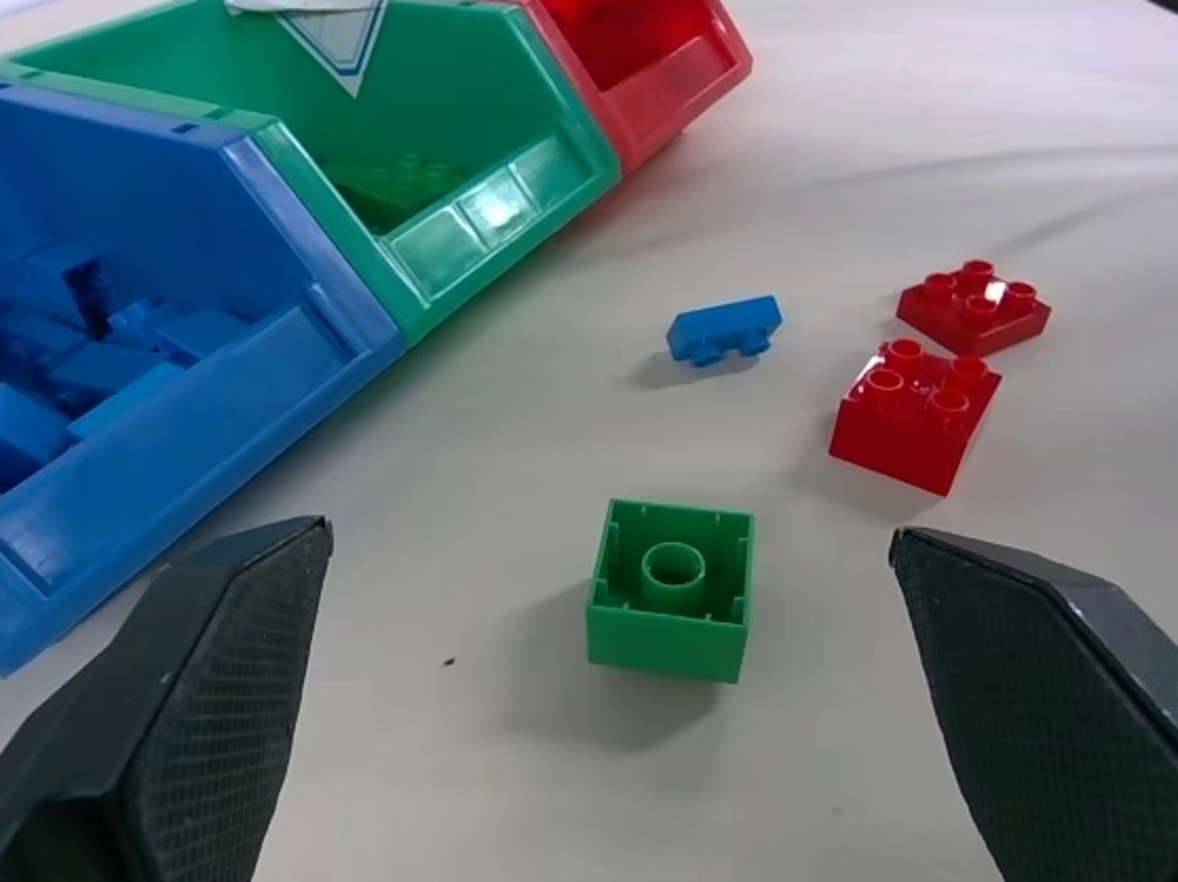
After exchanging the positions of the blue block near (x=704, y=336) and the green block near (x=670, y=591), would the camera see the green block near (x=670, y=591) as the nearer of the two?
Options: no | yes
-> no
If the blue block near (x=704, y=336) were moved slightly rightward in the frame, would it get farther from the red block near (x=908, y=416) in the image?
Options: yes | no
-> no
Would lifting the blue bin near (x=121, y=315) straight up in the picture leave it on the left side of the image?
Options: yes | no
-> yes
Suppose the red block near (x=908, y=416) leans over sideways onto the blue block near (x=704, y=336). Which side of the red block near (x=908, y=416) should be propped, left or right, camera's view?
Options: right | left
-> left
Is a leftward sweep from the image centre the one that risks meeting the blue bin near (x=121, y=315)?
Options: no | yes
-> yes
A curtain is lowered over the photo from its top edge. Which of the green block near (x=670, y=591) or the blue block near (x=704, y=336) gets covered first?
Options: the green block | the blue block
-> the blue block
